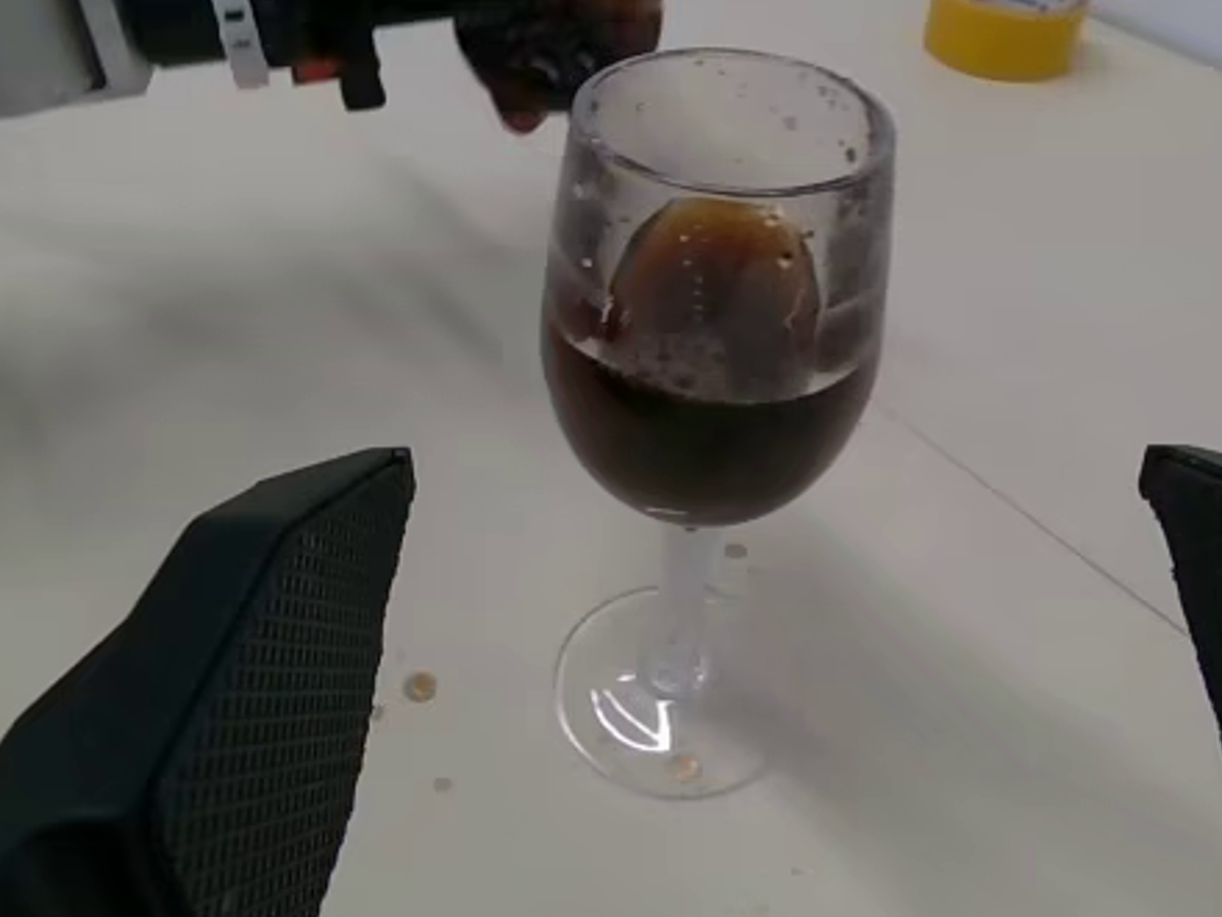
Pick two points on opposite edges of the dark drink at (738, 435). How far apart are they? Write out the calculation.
Actual size ≈ 5.7 cm
Endpoints: (555, 416), (842, 447)
Size in the image = √((842 − 555)² + (447 − 416)²) = 289 px
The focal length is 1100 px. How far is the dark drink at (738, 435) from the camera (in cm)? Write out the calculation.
Depth = focal length × actual size ÷ size in the image = 1100 × 5.7 ÷ 289 = 21.7 cm
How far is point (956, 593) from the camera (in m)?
0.338
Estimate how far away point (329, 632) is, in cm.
8.1
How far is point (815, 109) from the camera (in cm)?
20.6
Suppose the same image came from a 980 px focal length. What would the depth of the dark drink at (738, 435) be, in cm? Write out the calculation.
Depth = focal length × actual size ÷ size in the image = 980 × 5.7 ÷ 289 = 19.3 cm
